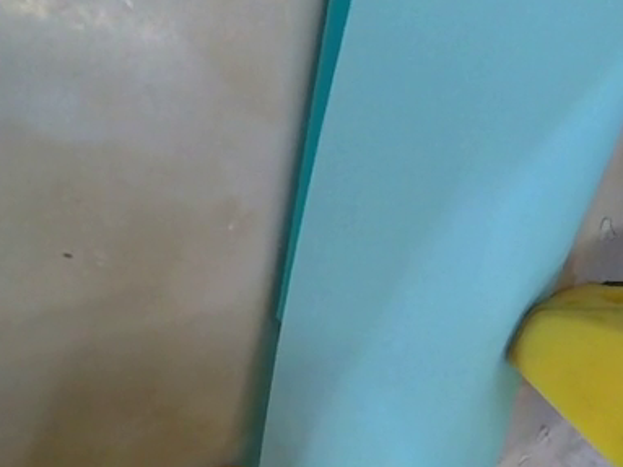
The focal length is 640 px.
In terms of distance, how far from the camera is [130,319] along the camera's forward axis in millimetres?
67

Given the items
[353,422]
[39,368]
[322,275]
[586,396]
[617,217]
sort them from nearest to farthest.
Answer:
[39,368]
[322,275]
[353,422]
[586,396]
[617,217]

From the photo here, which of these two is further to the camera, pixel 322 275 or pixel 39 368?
pixel 322 275

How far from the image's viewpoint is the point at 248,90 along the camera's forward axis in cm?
6.8

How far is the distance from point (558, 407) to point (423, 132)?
0.269ft

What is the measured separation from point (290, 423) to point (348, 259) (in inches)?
1.04

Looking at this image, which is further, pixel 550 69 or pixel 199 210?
pixel 550 69

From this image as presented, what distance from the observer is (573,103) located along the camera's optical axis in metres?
0.125

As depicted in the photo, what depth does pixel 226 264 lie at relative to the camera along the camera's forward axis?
0.244 ft

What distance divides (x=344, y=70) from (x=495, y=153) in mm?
44

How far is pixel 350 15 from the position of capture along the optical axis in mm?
73

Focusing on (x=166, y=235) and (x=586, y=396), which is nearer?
(x=166, y=235)

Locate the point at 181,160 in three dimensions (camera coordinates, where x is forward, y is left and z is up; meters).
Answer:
(0.064, 0.013, 0.007)

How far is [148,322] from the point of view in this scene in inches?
2.71

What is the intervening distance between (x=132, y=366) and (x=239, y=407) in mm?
21

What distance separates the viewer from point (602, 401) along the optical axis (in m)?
0.135

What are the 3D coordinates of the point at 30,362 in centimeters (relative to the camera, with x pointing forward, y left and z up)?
(5.9, 2.7, -1.2)

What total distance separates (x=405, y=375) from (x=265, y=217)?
5.4 centimetres

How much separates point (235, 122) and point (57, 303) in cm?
2.6

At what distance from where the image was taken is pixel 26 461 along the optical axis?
0.207 ft

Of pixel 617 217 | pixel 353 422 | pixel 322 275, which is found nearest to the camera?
pixel 322 275

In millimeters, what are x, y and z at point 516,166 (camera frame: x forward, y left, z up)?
(117, -37, 12)

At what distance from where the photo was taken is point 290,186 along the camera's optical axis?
7.8 centimetres
